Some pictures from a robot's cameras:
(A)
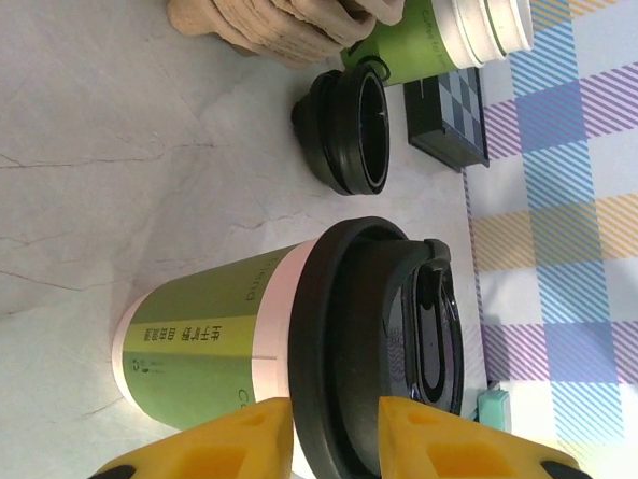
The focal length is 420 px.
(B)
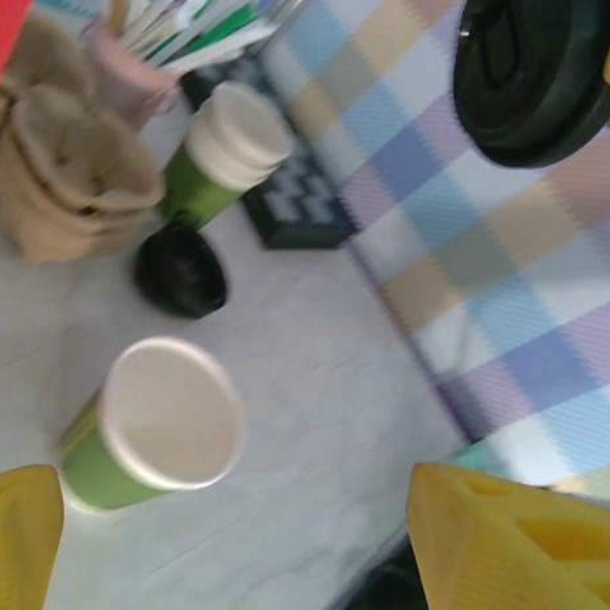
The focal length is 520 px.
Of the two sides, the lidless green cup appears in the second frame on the left.
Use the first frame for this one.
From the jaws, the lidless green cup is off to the right as seen in the photo.
